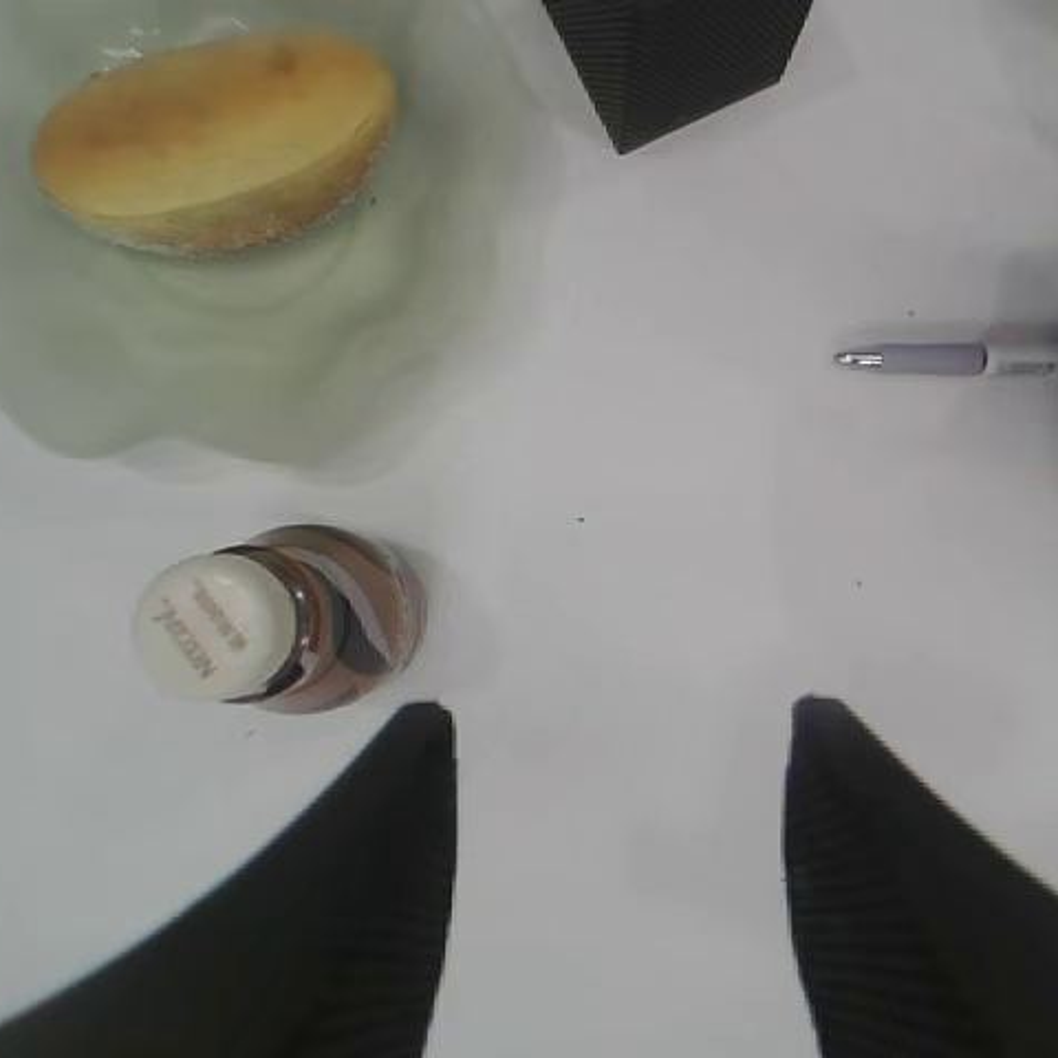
Can you tell how far the bread seen at (217, 137) is from the camera?
34.6 cm.
The plate seen at (230, 331) — depth?
40.1 cm.
distance from the plate seen at (230, 331) to the coffee seen at (274, 624)?
19.0 cm.
How far into the scene is the coffee seen at (274, 624), counting from the camera?
24.5 cm.
